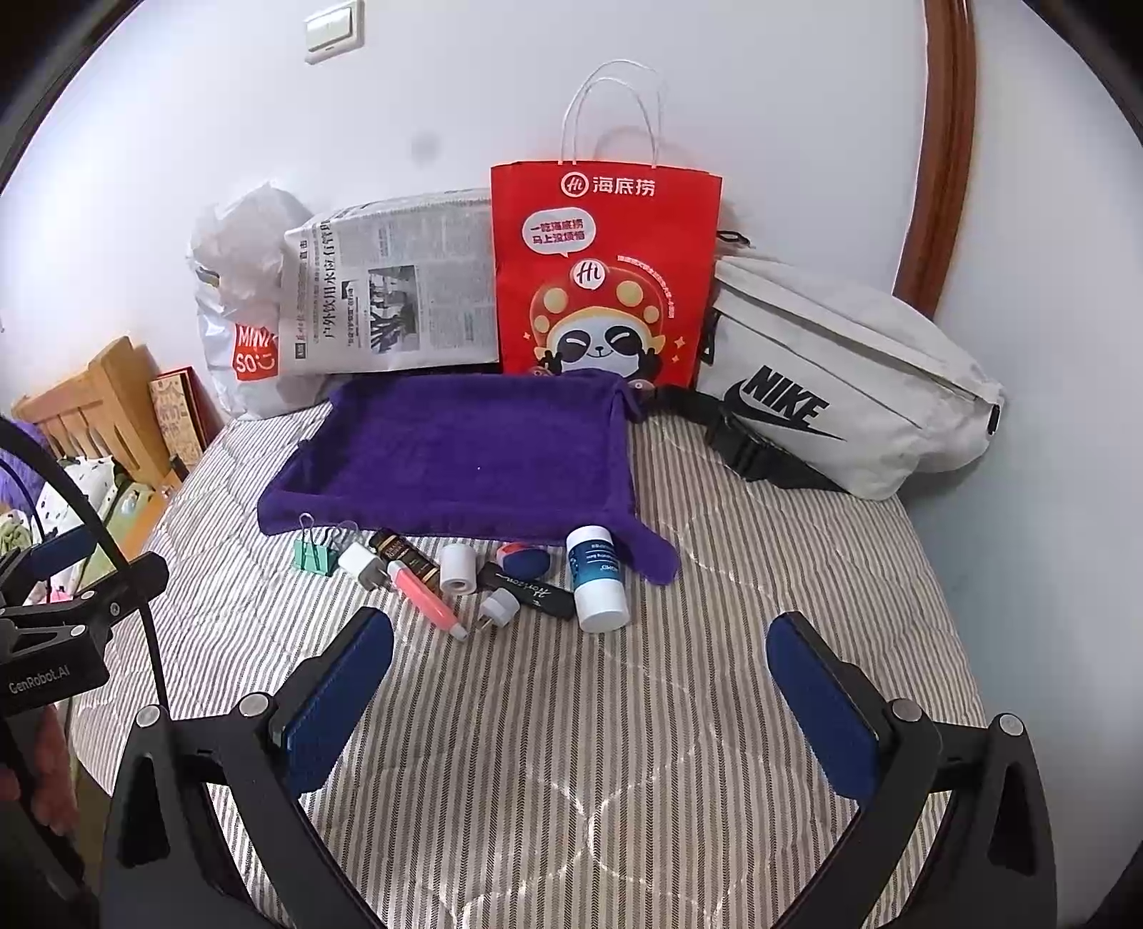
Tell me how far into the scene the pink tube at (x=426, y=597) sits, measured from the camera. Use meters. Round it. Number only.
0.31
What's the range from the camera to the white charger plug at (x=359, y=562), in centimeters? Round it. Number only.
32
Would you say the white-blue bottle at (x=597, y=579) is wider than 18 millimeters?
Yes
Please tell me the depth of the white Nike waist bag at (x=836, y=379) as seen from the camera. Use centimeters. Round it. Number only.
36
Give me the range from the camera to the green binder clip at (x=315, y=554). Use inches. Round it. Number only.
13
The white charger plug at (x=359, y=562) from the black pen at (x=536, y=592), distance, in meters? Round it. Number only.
0.15
